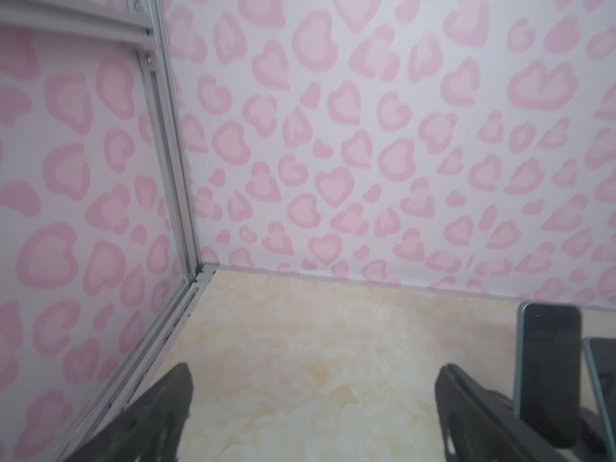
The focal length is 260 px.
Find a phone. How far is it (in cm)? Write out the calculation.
Pixel: (550, 324)
Opposite edges: (514, 374), (580, 375)
Span in pixels = √((580 - 514)² + (375 - 374)²) = 66 px
Real span ≈ 7.2 cm
Distance from the camera = focal length · real span / span in pixels = 260 · 7.2 / 66 = 28.4 cm
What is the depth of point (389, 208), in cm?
50.5
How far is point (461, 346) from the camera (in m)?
0.44
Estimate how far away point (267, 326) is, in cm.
44.4
